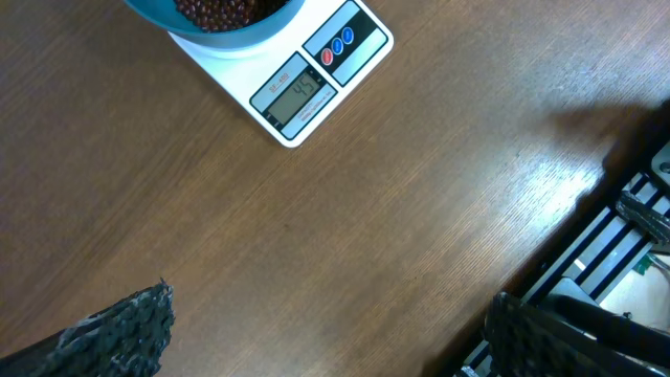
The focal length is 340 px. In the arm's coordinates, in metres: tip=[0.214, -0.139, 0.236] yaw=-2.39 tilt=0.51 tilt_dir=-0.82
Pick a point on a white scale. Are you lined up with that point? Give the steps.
White scale: at (289, 83)
Where the gripper would land: (334, 235)
Offset right in the picture ≈ -0.044 m
Offset up in the picture ≈ 0.146 m
Picture right, in the arm's axes = (cos(yaw), sin(yaw)) = (cos(-2.39), sin(-2.39)) = (-0.731, -0.683)
Picture up, in the arm's axes = (-sin(yaw), cos(yaw)) = (0.683, -0.731)
Move = offset right × picture right + offset up × picture up = -0.044 × (-0.731, -0.683) + 0.146 × (0.683, -0.731) = (0.132, -0.077) m
New position = tip + move = (0.214, -0.139) + (0.132, -0.077) = (0.346, -0.216) m
Length of the move = √(0.132² + (-0.077)²) = 0.153 m
Lined up (within 0.02 m)? 0.153 ≥ 0.02, so no
